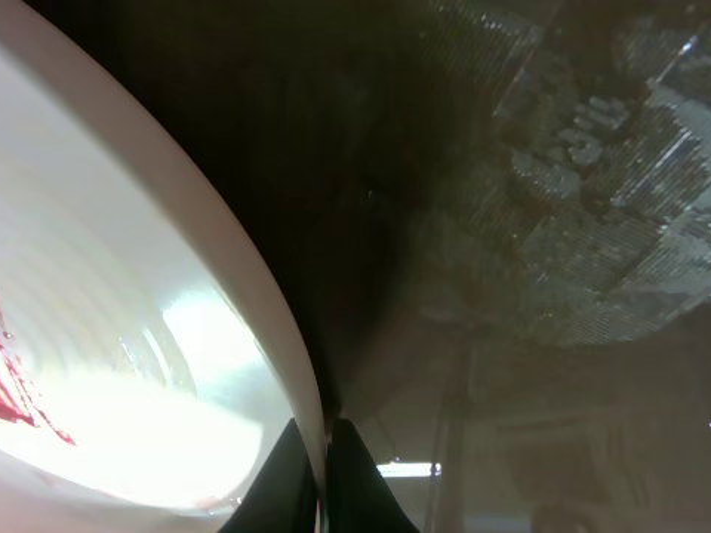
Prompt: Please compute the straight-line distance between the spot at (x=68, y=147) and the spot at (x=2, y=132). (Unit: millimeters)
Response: 14 millimeters.

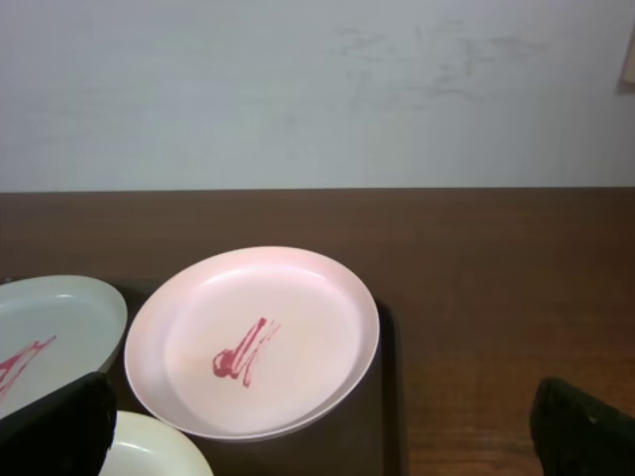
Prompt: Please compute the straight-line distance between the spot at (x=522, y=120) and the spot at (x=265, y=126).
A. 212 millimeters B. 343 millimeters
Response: B.

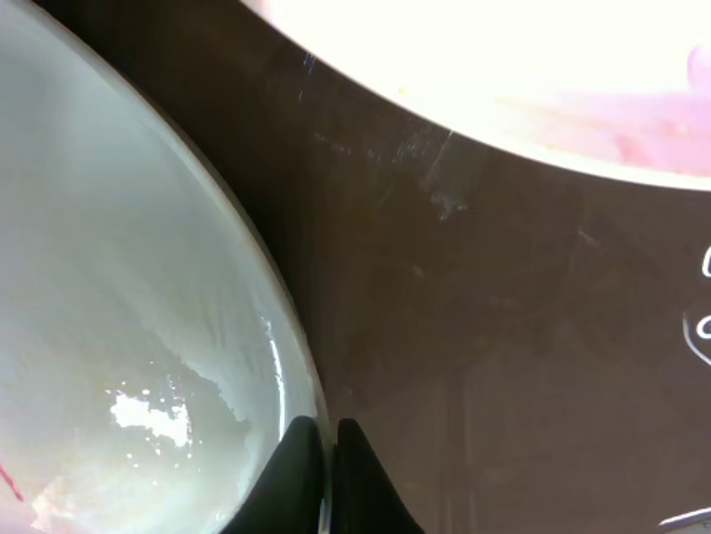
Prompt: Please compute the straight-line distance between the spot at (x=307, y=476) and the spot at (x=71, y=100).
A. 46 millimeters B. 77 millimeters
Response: B.

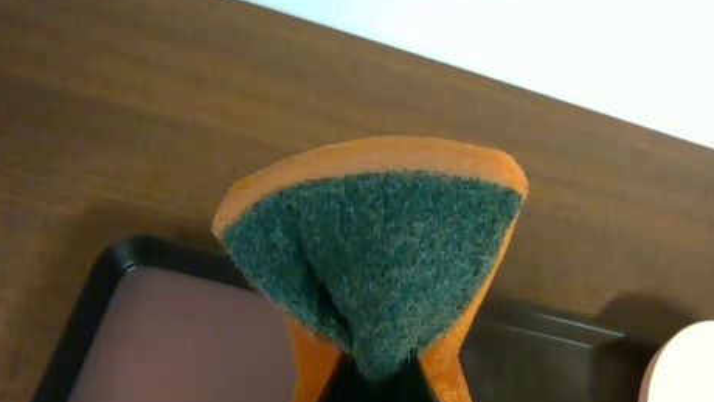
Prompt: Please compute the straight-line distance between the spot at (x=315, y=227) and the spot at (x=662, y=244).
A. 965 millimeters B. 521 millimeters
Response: B.

